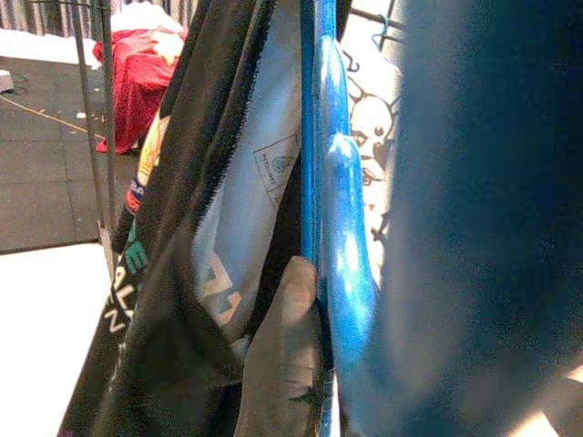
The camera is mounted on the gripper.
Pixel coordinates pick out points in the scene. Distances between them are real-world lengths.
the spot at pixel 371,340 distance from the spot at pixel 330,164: 39mm
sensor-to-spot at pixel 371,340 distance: 68mm
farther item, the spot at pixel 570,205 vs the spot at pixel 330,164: the spot at pixel 330,164
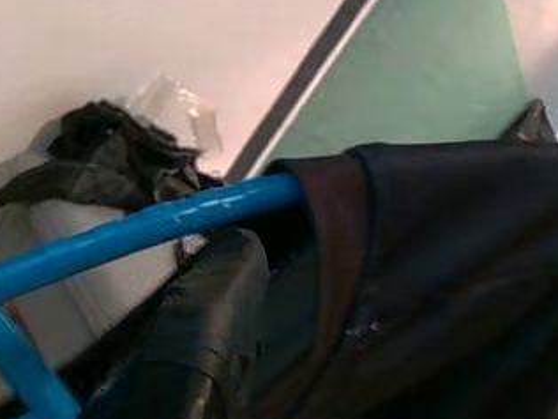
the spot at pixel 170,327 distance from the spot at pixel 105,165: 1059mm
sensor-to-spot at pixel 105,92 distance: 1158mm
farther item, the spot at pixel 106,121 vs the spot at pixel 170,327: the spot at pixel 106,121
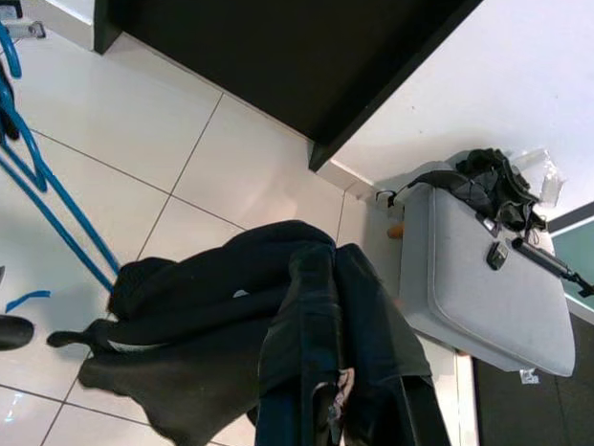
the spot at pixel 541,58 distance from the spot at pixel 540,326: 667mm
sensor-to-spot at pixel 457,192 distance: 1058mm
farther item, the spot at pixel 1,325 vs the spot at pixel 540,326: the spot at pixel 540,326
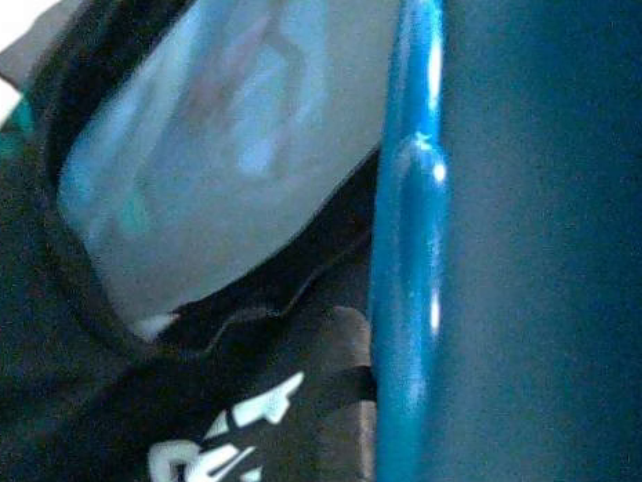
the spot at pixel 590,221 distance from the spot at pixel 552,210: 6mm
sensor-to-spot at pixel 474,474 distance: 80mm
